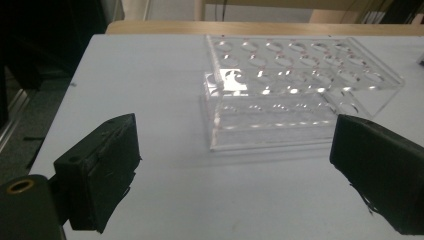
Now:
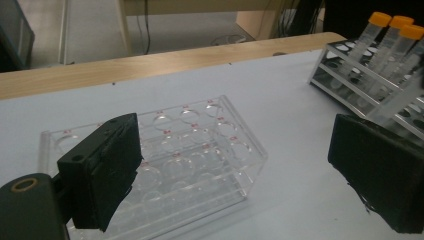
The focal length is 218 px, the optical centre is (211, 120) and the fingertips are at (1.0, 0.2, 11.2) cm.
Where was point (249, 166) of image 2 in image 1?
[377, 89]
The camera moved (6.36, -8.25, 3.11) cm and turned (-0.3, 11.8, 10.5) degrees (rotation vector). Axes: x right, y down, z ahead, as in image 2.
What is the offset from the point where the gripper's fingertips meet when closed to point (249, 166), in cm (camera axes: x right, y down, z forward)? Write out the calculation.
In image 1: (377, 89)
Lens distortion: small
With the camera's turn undone = (377, 89) rotated by (0.3, -11.8, -10.5) degrees = (308, 69)
Disparity in y = 69 - 166 = -97 px
Pixels from centre = 69 - 120 = -51 px
Depth = (focal length · move down - pixels from centre · move ahead) / disparity = (218 · (-8.25) - (-51) · 3.11) / (-97) = (-1798.5 - (-158.61)) / (-97) = -1639.89 / (-97) = 16.9 cm
Right of the camera = (x - centre x) · depth / focal length = (249 - 211) · 16.9 / 218 = 2.9 cm
Down from the camera = (y - centre y) · depth / focal length = (166 - 120) · 16.9 / 218 = 3.6 cm
From the fingertips = (right, down, depth) - fingertips = (2.9, 3.6, 16.9) - (1.0, 0.2, 11.2) = (1.9, 3.4, 5.7) cm
If I closed now, would that point be between the fingertips? no
